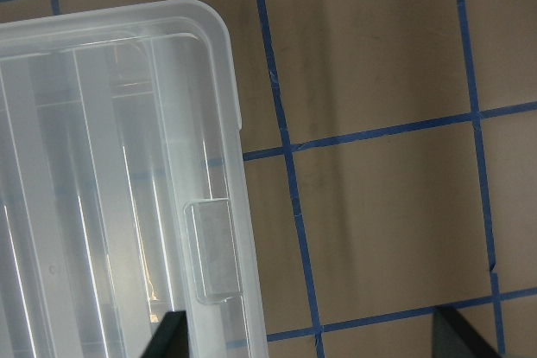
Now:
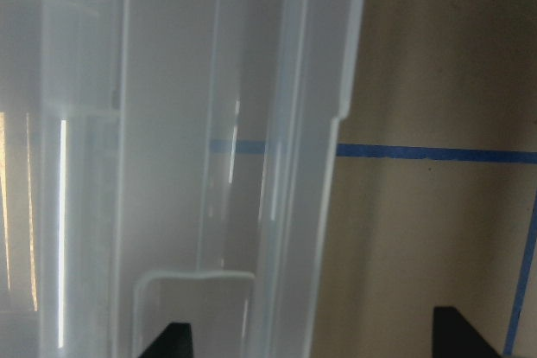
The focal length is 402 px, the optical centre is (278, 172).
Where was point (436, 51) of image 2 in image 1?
[371, 66]
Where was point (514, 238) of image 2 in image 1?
[467, 176]
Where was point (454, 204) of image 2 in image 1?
[414, 161]
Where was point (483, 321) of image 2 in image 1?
[463, 240]
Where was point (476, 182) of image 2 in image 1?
[426, 143]
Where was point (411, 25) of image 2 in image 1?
[350, 55]
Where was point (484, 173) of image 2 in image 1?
[430, 135]
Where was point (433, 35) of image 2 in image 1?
[367, 58]
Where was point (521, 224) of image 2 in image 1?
[470, 165]
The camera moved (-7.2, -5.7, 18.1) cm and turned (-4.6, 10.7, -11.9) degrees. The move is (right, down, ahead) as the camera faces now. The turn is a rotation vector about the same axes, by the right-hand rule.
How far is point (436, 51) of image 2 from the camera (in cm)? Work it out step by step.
Match in image 1: (371, 66)
Lens distortion: small
Without the rotation = (371, 66) rotated by (4.6, -10.7, 11.9) degrees = (319, 48)
Parallax in x = 319 − 436 = -117 px
Pixels from centre = 319 − 278 = 41 px
Depth = (focal length × move right − pixels from centre × move ahead) / parallax = (402 × (-7.2) − 41 × 18.1) / (-117) = (-2894.4 − 742.1) / (-117) = -3636.5 / (-117) = 31.1 cm
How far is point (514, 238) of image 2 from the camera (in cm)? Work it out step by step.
Match in image 1: (467, 176)
Lens distortion: small
Without the rotation = (467, 176) rotated by (4.6, -10.7, 11.9) degrees = (381, 174)
Parallax in x = 381 − 514 = -133 px
Pixels from centre = 381 − 278 = 103 px
Depth = (focal length × move right − pixels from centre × move ahead) / parallax = (402 × (-7.2) − 103 × 18.1) / (-133) = (-2894.4 − 1864.3) / (-133) = -4758.7 / (-133) = 35.8 cm
